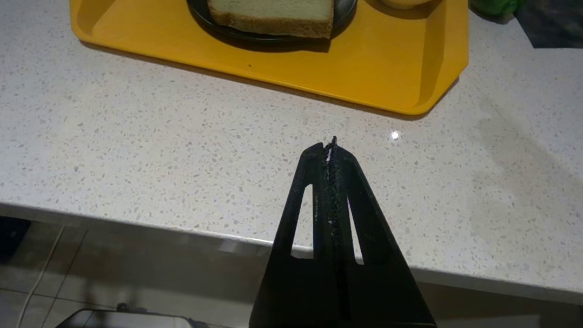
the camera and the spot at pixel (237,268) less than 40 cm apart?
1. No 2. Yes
1
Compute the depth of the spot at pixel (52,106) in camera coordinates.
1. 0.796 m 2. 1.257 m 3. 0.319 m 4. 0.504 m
3
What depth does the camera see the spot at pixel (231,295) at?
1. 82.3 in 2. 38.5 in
2
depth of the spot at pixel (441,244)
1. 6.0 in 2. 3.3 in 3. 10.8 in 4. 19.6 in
3
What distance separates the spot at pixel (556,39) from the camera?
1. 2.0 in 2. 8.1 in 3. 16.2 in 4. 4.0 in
3
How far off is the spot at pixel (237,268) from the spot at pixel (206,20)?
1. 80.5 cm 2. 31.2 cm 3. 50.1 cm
1
